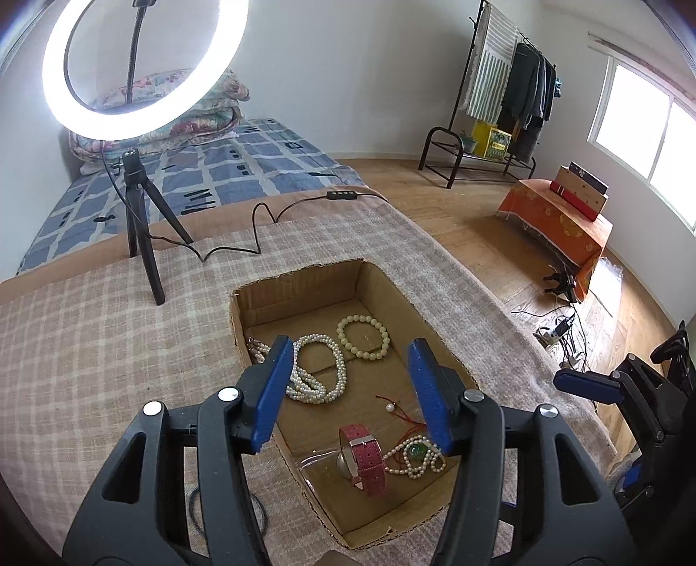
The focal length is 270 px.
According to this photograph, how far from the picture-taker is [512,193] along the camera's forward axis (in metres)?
1.354

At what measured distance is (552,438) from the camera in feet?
0.160

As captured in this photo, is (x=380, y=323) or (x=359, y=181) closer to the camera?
(x=380, y=323)

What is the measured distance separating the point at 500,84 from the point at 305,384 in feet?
7.433

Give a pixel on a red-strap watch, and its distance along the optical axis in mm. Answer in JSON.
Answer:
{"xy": [364, 457], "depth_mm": 157}

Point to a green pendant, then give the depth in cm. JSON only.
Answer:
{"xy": [417, 454], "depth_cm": 20.4}

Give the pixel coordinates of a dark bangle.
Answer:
(191, 500)

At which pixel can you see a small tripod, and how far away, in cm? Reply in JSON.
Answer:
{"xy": [139, 209], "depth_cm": 25.5}

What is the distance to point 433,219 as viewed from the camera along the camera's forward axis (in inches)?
51.36

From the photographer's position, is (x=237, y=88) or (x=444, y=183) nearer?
(x=237, y=88)

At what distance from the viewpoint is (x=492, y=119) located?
64.33 inches

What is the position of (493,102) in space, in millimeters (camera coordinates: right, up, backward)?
(1093, 1304, -1510)

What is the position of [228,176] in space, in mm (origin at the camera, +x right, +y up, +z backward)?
(-326, 265, -637)

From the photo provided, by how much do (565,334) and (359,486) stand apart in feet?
3.339

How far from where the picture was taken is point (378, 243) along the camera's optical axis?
464 mm

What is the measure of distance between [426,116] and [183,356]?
2235 mm

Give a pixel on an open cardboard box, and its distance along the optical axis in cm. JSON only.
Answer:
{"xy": [256, 304], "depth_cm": 27.7}

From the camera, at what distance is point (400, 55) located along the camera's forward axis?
136.1 centimetres

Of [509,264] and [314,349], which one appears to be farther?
[509,264]

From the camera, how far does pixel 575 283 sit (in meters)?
0.927

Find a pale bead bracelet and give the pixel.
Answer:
[363, 336]

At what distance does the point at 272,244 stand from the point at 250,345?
19.9 cm

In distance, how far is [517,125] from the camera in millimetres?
1711
